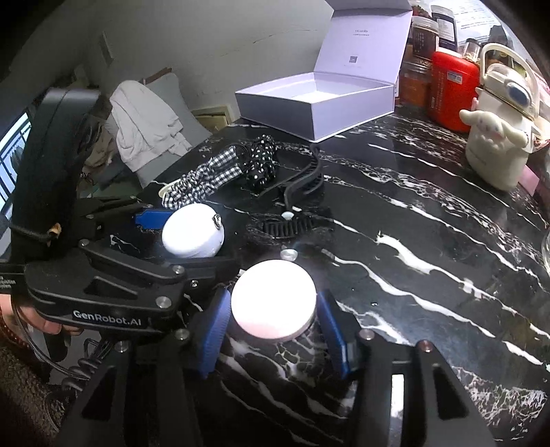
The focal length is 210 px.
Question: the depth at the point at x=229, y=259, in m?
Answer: 0.138 metres

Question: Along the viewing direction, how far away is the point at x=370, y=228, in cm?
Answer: 16.3 centimetres

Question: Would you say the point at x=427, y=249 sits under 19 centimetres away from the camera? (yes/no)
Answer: yes

